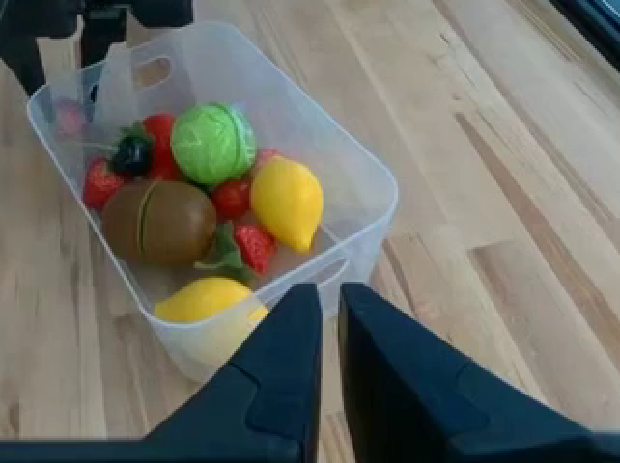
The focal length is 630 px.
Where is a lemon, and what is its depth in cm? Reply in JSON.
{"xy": [288, 201], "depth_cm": 32.8}
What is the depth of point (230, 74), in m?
0.423
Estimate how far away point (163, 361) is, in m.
0.348
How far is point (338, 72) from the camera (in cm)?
49.8
